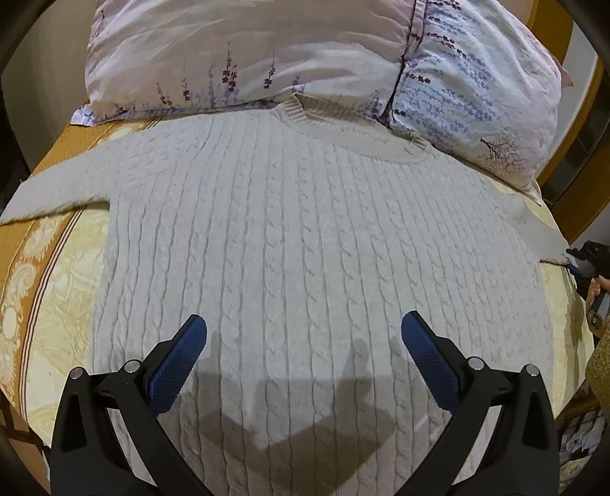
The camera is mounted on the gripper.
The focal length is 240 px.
1. Depth of the point at column 271, row 123 from the viewer?
0.255 meters.
2. Depth of the point at column 164, row 343 from the viewer?
0.076 meters.
3. Depth of the point at column 445, row 121 from the viewer?
0.258 meters.
4. Depth of the point at column 138, row 126 from the viewer?
0.249 meters.
